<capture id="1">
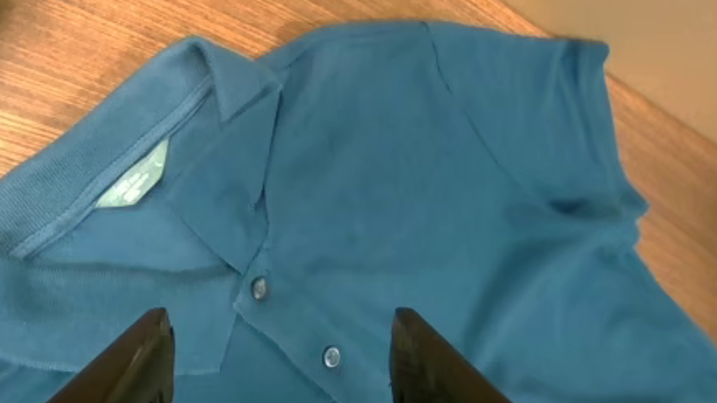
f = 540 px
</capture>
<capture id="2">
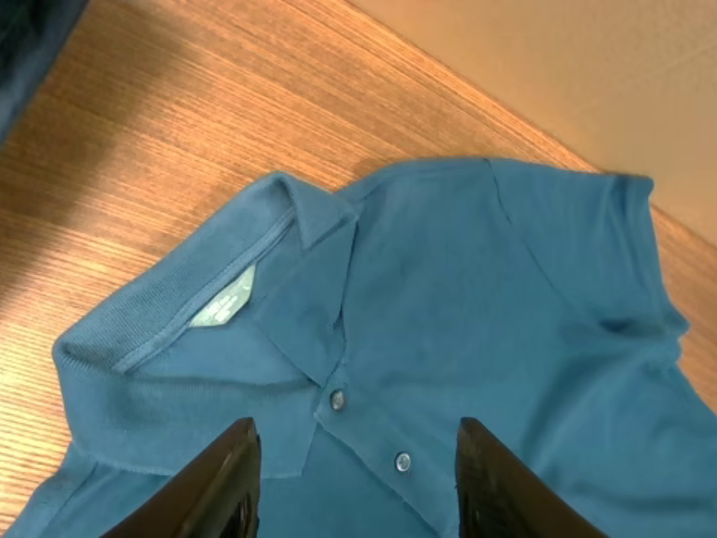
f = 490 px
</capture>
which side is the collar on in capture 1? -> left
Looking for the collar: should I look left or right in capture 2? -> left
